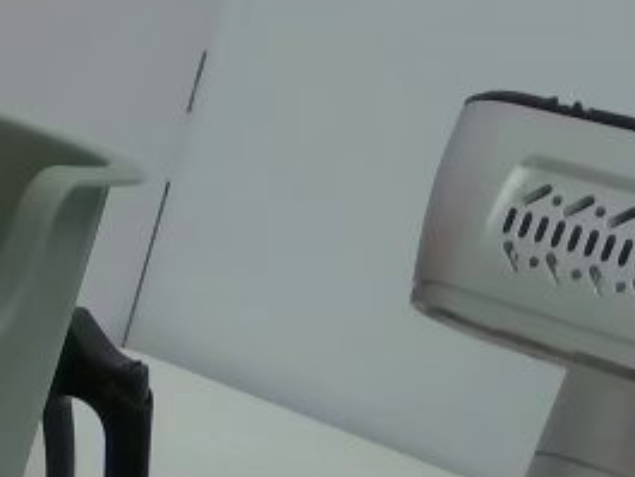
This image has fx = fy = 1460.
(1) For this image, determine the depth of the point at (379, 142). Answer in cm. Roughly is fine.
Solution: about 92 centimeters
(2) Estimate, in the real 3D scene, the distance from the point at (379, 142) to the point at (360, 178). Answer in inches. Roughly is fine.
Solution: about 1 inch
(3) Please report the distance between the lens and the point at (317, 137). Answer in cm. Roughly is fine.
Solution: about 94 centimeters
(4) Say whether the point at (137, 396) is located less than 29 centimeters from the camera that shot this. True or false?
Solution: false
